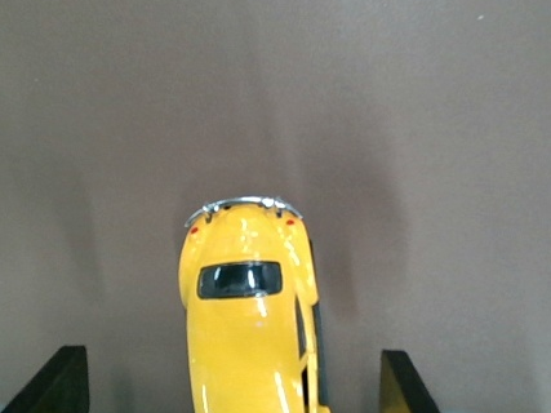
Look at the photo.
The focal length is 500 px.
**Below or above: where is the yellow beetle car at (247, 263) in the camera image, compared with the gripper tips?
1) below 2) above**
2

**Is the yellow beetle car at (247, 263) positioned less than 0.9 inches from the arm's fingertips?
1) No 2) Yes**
1

